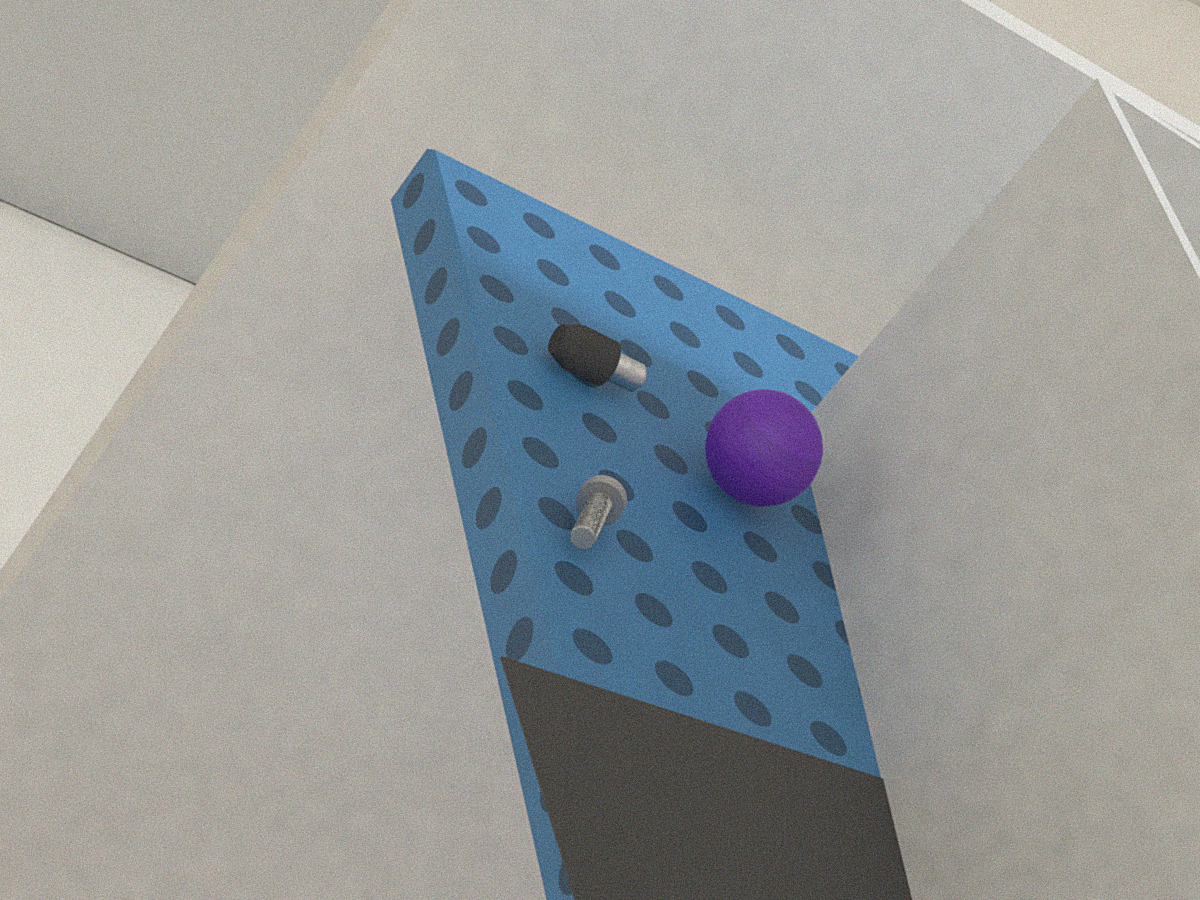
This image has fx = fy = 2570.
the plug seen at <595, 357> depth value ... 86.2 centimetres
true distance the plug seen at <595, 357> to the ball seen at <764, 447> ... 6.5 centimetres
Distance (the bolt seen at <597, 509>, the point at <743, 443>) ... 8.4 centimetres
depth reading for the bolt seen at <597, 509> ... 78.6 centimetres
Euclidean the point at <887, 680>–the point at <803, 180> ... 30.8 centimetres
